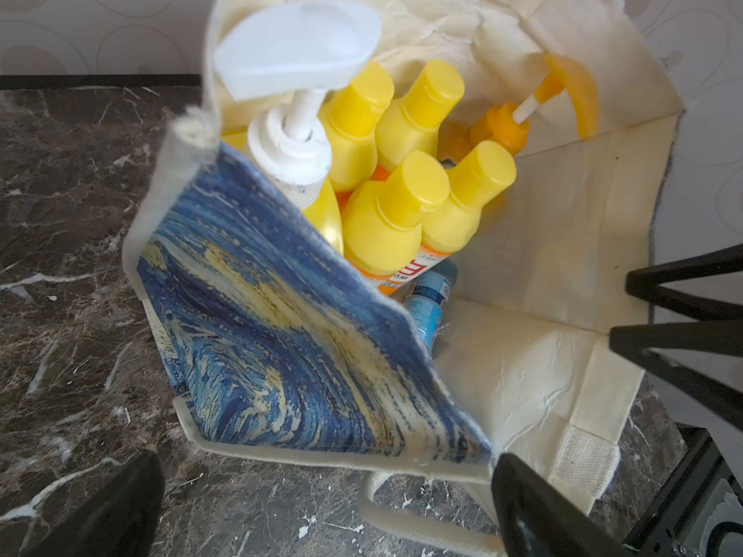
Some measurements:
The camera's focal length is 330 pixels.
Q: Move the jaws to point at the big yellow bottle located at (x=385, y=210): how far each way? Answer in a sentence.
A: The alignment correction needed for the big yellow bottle located at (x=385, y=210) in the gripper's own frame is 30 mm right and 43 mm up.
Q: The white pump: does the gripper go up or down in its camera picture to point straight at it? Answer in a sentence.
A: In the camera picture, the jaws need to travel toward the white pump by going up.
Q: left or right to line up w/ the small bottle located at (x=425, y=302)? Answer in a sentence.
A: The side of the gripper that the small bottle located at (x=425, y=302) is on is the right.
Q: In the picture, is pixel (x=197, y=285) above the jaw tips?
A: Yes.
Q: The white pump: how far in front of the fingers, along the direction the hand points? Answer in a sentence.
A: In the gripper's forward direction, the gap from the tips to the white pump measures 41 mm.
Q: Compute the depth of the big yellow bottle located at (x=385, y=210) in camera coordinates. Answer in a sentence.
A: The big yellow bottle located at (x=385, y=210) lies at roughly 169 mm from the camera.
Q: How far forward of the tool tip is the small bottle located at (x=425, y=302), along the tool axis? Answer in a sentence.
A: Counting only the direction the gripper points, the small bottle located at (x=425, y=302) is ahead of the jaw tips by 260 mm.
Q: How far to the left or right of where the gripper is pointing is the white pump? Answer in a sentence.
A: In the left-right direction, the white pump is displaced from the claw by 7 mm left.
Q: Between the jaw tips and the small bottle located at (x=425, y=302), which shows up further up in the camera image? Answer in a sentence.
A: In the camera image, the small bottle located at (x=425, y=302) appears further up.
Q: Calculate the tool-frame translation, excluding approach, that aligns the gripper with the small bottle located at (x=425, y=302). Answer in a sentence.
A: To line the gripper up with the small bottle located at (x=425, y=302) in its own frame, it should move 110 mm right and 96 mm down.
